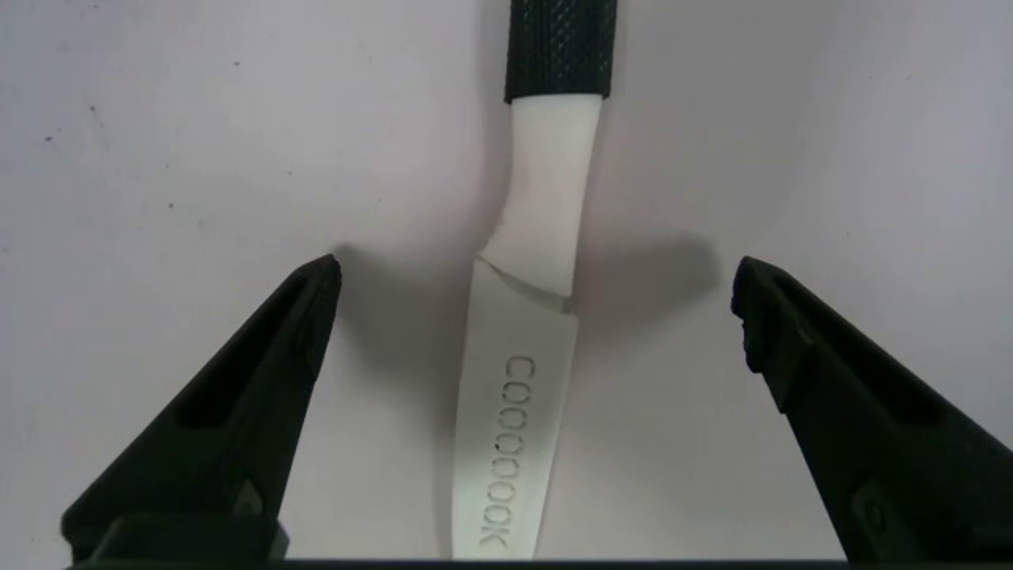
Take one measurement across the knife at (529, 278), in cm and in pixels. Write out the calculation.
Actual span ≈ 2.3 cm
Edge pixels: (474, 271), (571, 284)
Apparent span = √((571 - 474)² + (284 - 271)²) = 98 px
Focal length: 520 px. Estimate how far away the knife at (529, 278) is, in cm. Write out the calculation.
Distance from the camera = focal length × actual span / apparent span = 520 × 2.3 / 98 = 12.2 cm
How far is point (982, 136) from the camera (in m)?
0.123
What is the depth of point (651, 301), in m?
0.133
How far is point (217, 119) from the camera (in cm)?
12.0
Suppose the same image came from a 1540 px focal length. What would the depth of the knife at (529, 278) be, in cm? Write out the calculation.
Distance from the camera = focal length × actual span / apparent span = 1540 × 2.3 / 98 = 36.1 cm
